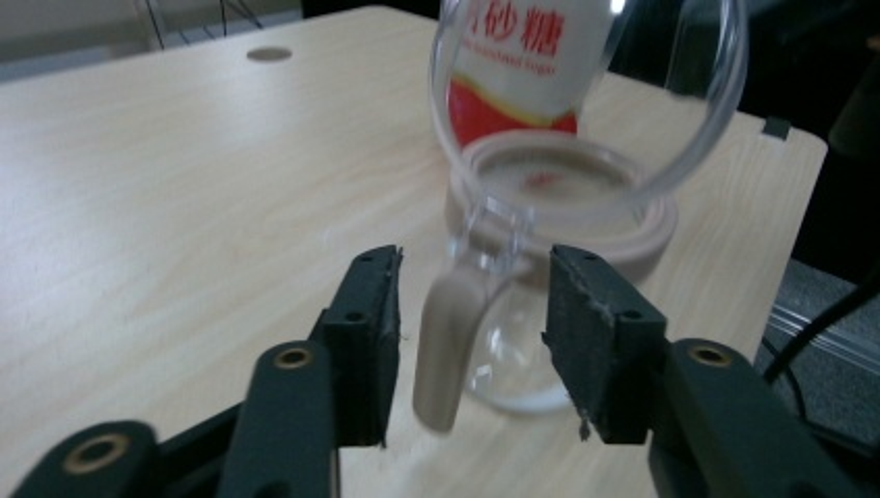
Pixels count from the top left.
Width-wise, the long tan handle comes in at 1.5 cm.
